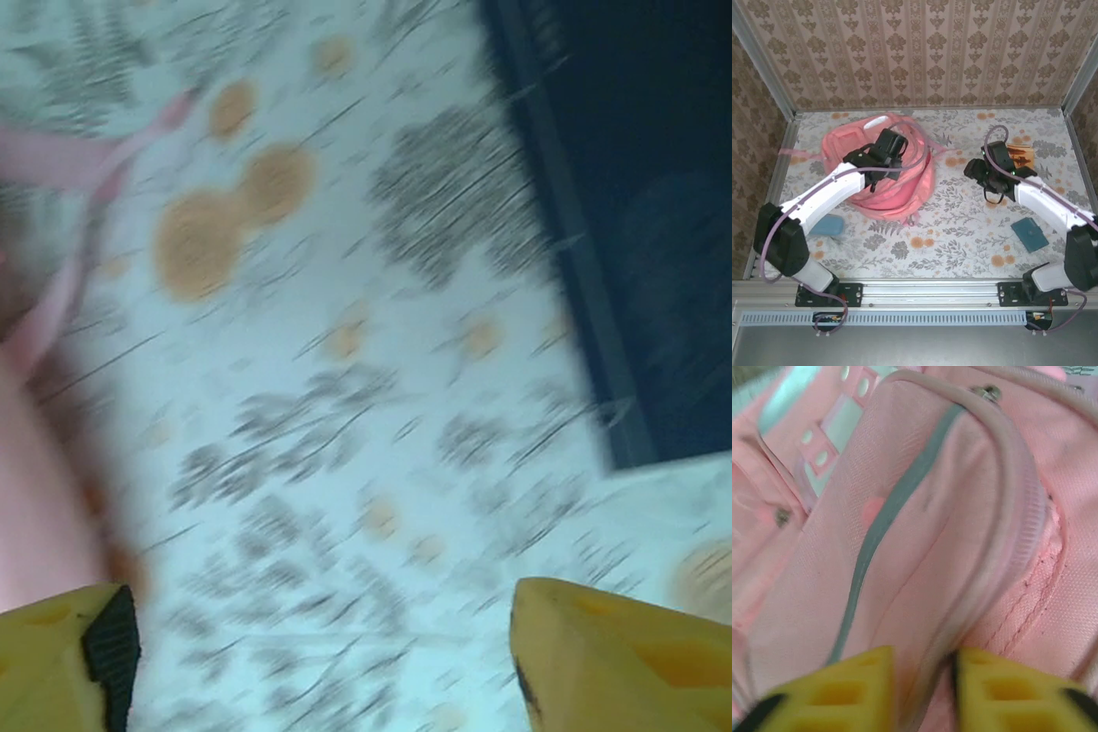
How far to the side of the end effector does the navy book seen at (656, 236) lie in centimetres? No need to be exact. Right by 9 cm.
To point directly at the navy book seen at (656, 236), which way does the arm need to shift in the wrist camera view, upward or downward? Up.
how far in front of the tool tip is the navy book seen at (656, 236), along the approach
Report lengths in centimetres. No need to be exact. 10 cm.
